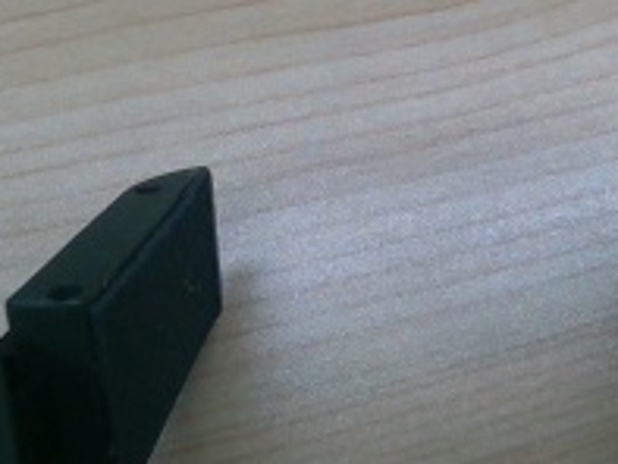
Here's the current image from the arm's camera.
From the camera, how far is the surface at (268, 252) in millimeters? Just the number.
115
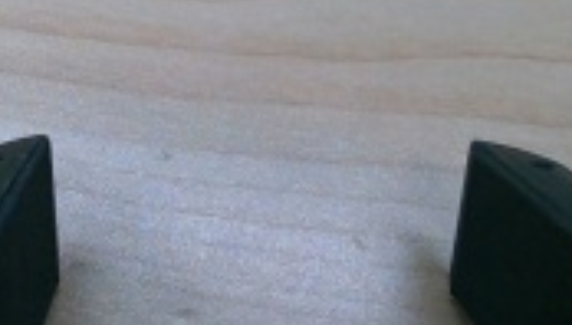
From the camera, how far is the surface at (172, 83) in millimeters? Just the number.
123
